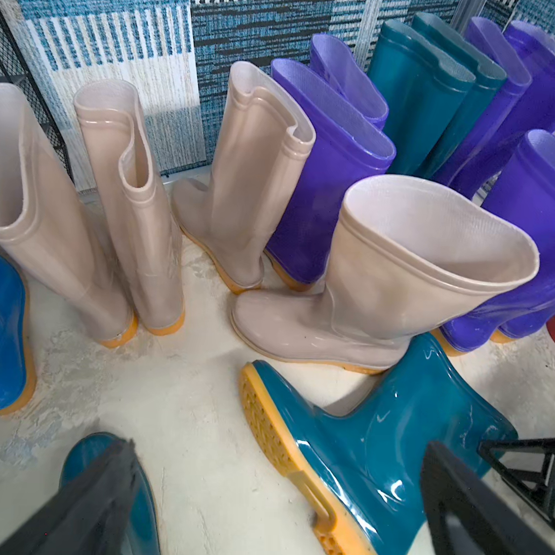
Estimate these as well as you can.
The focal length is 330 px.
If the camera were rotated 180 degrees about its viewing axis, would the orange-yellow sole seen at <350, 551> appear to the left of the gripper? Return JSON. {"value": "yes"}
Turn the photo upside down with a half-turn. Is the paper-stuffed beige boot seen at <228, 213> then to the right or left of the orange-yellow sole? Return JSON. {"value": "right"}
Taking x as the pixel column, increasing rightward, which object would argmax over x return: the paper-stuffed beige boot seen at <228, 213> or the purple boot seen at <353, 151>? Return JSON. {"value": "the purple boot"}
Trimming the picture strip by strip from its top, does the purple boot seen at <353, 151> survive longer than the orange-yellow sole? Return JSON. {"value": "no"}
